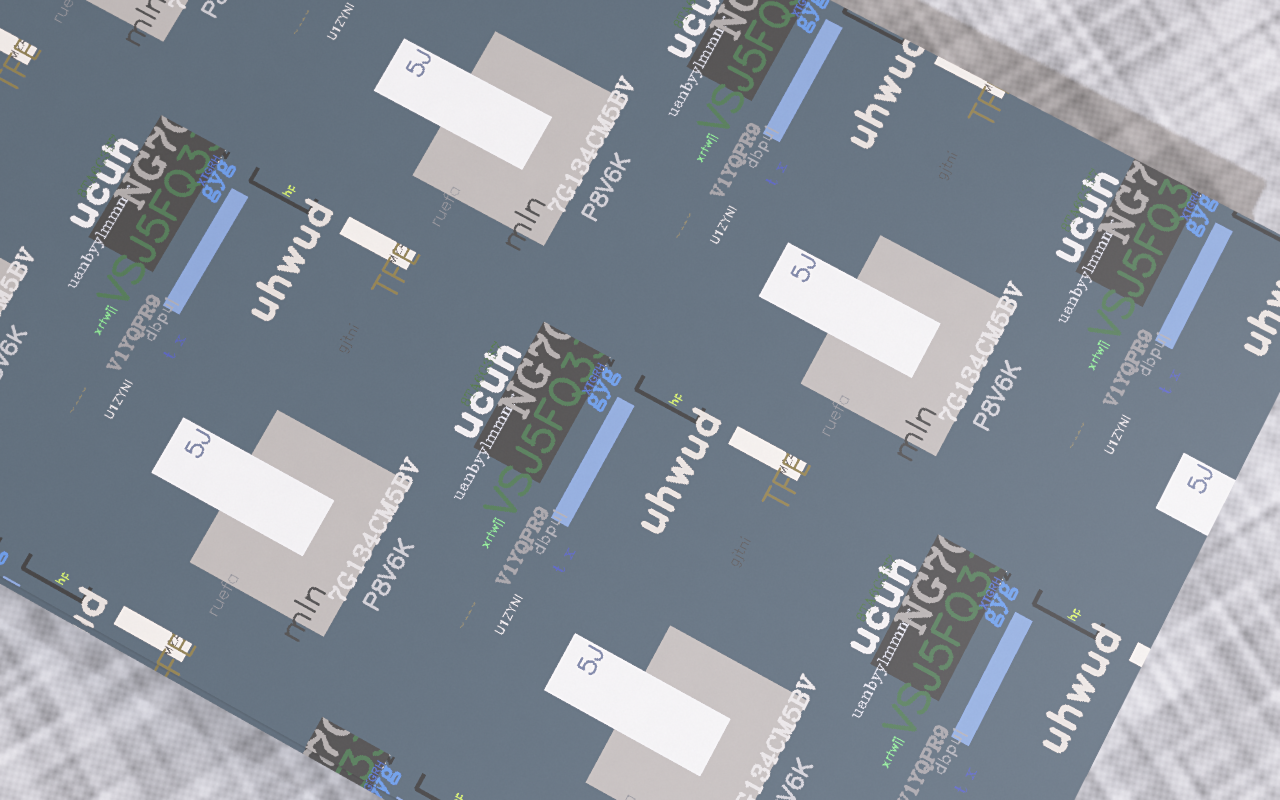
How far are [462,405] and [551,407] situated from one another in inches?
0.46

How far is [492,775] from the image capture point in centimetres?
23.3

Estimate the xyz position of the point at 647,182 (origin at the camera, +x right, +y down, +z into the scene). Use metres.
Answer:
(0.001, -0.029, 0.243)

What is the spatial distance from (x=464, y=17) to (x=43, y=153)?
5.9 centimetres

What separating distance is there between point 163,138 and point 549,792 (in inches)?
3.93

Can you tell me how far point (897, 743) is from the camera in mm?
234

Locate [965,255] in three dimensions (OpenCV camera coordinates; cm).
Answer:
(4.3, -1.9, 24.2)

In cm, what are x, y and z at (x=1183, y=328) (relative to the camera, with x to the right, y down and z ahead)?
(7.1, -0.9, 24.1)

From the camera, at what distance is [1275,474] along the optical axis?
0.854ft

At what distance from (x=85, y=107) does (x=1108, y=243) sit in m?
0.137

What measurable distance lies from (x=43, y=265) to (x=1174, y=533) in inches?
5.98

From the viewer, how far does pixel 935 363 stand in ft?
0.788

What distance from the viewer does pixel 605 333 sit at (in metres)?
0.241

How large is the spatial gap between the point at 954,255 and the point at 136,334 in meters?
0.108

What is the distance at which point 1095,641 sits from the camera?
0.772 ft

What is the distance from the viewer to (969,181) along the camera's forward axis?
243 mm

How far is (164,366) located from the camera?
0.240 metres

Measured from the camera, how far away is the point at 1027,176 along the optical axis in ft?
0.799
